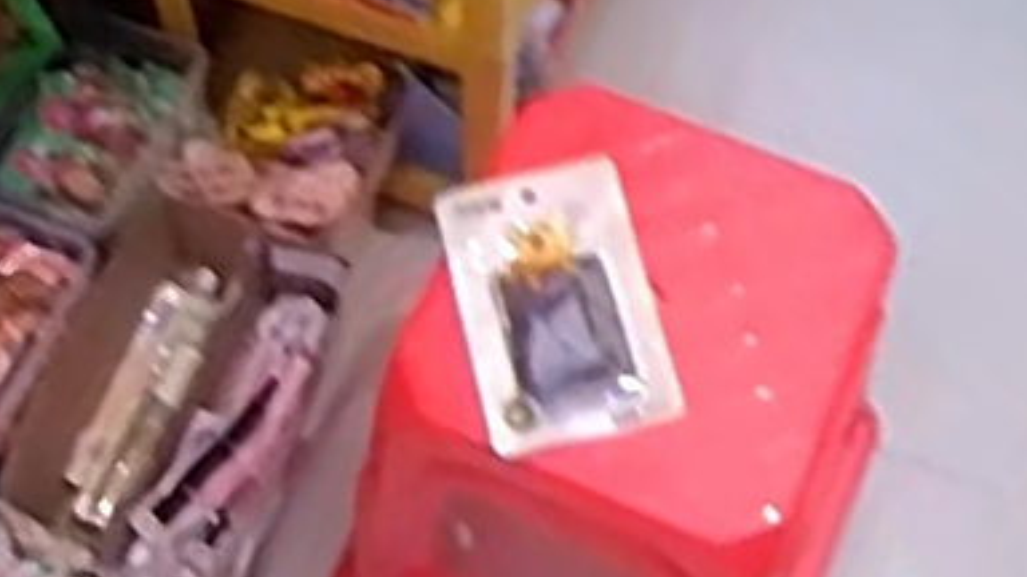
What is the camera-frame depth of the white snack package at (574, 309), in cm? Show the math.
Edges: (524, 172), (591, 441)
Real size across the line of sight ~ 18.8 cm
Apparent size = sqrt((591 - 524)**2 + (441 - 172)**2) = 277 px
Focal length ~ 1680 px
Distance from the camera = focal length * real size / apparent size = 1680 * 18.8 / 277 = 114.0 cm
